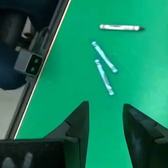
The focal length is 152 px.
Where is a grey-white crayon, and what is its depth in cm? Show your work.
Position in the image: (121, 28)
Edges: (99, 27), (143, 28)
Apparent size = sqrt((143 - 99)**2 + (28 - 27)**2) = 44 px
True size ~ 9.1 cm
Depth = focal length * true size / apparent size = 152 * 9.1 / 44 = 31.4 cm
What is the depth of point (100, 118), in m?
0.307
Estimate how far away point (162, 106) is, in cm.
29.4
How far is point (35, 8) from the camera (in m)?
0.330
